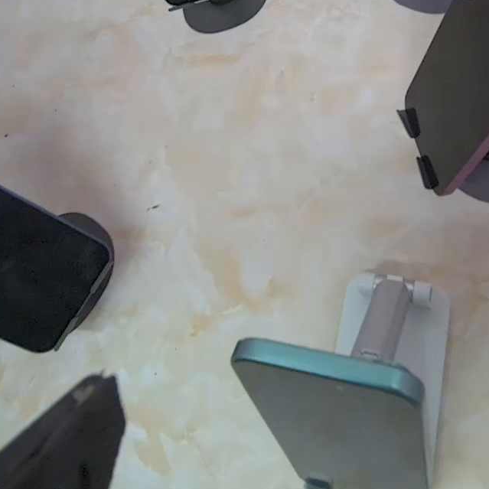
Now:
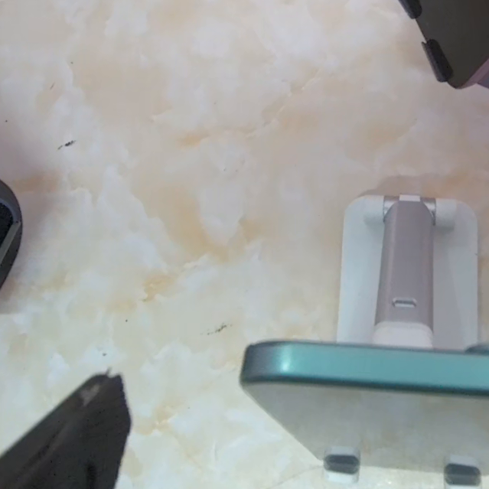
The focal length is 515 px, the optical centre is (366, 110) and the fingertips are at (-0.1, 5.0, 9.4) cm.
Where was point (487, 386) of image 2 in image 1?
[376, 383]
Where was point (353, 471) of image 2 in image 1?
out of view
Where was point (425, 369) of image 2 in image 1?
[344, 368]
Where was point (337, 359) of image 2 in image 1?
[291, 356]
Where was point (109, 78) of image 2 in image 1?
[190, 160]
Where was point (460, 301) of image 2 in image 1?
[429, 369]
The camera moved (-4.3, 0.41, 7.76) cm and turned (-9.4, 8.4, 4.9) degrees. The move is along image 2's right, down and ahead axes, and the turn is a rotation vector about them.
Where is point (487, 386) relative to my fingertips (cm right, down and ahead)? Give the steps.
Match in image 1: (376, 383)
Lens distortion: small
Corrected for the turn = (376, 383) rotated by (9.4, -8.4, -4.9) degrees = (320, 285)
Disparity in x = 320 - 487 = -167 px
Pixels from centre = 320 - 366 = -46 px
Depth = (focal length × move right - pixels from centre × move ahead) / disparity = (515 × (-4.3) - (-46) × 7.76) / (-167) = (-2214.5 - (-356.96)) / (-167) = -1857.54 / (-167) = 11.1 cm
Right of the camera ≈ 2.6 cm
Down from the camera ≈ 5.6 cm
From the fingertips = (right, down, depth) - fingertips = (2.6, 5.6, 11.1) - (-0.1, 5.0, 9.4) = (2.7, 0.6, 1.7) cm
Between the fingers? maybe
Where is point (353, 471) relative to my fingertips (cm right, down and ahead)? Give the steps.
Match in image 1: out of view, so can't triangulate
Depth by eye ≈ 21.8 cm
Right of the camera ≈ -0.6 cm
Down from the camera ≈ 14.4 cm
From the fingertips = (right, down, depth) - fingertips = (-0.6, 14.4, 21.8) - (-0.1, 5.0, 9.4) = (-0.5, 9.4, 12.4) cm
Between the fingers? no
